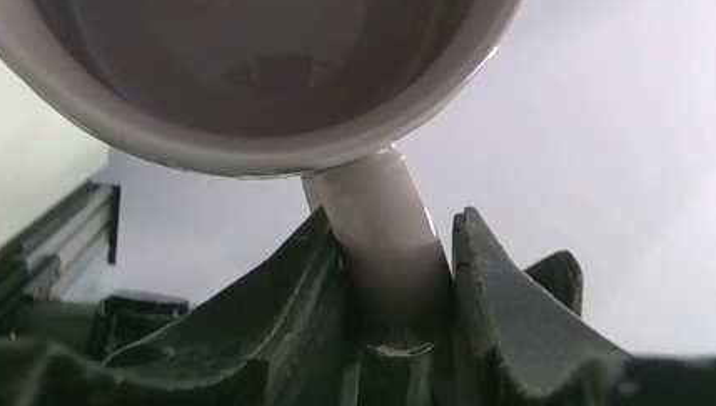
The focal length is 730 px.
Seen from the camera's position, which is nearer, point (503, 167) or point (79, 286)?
point (79, 286)

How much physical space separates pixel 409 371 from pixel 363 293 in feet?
0.424

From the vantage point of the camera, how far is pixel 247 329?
8.6 centimetres

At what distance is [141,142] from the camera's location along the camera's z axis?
99 mm

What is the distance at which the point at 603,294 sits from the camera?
1012mm

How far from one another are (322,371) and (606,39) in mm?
873

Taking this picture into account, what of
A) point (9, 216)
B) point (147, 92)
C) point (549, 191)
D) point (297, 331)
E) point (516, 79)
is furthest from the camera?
point (549, 191)

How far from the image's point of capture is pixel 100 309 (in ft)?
1.802

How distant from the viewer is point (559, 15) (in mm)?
867

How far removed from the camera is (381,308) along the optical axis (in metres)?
0.129

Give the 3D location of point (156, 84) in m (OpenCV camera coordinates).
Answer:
(-0.040, -0.024, 0.147)

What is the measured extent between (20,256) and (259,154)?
1.748ft

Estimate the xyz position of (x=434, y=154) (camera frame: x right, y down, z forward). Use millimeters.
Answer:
(99, -62, 912)

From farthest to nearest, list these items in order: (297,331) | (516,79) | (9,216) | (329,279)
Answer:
(516,79) → (9,216) → (329,279) → (297,331)

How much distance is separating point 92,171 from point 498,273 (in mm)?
705

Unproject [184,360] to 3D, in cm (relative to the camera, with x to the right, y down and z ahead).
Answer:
(-1.7, 1.5, 7.4)

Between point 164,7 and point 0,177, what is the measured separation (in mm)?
414

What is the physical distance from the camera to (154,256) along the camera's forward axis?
0.871 m

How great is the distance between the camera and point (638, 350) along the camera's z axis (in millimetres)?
1050

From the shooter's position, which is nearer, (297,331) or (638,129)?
(297,331)

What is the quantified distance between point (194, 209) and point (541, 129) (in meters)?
0.439

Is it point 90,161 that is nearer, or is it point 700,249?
point 90,161

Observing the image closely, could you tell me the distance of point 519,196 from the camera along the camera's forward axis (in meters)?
0.945
